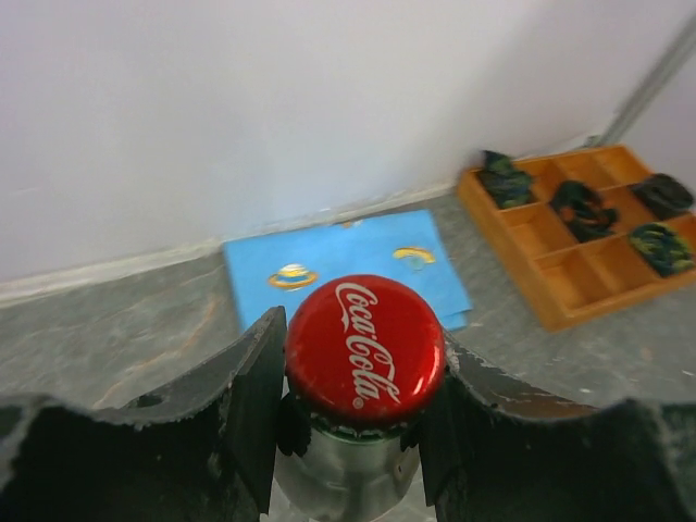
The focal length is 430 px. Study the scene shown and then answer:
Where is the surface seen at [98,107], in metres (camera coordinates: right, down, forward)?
(-0.218, -0.130, 0.358)

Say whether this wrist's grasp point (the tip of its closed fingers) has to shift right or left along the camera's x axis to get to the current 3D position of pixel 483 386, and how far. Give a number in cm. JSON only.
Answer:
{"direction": "right", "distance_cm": 2.7}

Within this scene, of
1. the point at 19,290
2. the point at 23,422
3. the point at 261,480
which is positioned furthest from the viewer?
the point at 19,290

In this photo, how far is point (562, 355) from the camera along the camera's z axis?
1.749 feet

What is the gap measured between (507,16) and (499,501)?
524mm

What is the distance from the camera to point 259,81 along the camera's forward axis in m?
0.399

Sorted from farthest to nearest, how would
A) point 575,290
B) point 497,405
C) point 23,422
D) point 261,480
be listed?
point 575,290
point 261,480
point 497,405
point 23,422

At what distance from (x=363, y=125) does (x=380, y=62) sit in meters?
0.076

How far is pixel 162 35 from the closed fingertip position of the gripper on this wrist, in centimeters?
31.2

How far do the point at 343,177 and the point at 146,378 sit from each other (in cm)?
32.3

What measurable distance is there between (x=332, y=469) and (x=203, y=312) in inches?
16.42

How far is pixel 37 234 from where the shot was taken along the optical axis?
43.1cm

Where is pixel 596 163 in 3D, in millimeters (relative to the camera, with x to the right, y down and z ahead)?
(405, -162, 705)

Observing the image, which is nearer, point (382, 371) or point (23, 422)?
point (23, 422)

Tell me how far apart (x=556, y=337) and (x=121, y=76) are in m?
0.556

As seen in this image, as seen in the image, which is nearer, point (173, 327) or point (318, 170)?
point (173, 327)

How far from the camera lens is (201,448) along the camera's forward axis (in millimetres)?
63

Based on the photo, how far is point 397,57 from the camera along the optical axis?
0.442m

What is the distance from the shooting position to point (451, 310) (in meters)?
0.540

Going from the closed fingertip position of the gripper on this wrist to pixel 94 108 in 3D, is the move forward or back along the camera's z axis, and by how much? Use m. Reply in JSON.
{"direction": "forward", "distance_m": 0.207}

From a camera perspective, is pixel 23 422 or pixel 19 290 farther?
pixel 19 290

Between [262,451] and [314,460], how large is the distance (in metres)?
0.015

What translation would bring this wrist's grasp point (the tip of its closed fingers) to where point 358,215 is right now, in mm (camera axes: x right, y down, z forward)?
(7, -82, 451)

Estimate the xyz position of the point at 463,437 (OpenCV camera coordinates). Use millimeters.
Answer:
(19, 30, 73)

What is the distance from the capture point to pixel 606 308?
547 millimetres

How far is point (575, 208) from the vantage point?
61.7 cm

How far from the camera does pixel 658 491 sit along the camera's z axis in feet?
0.102
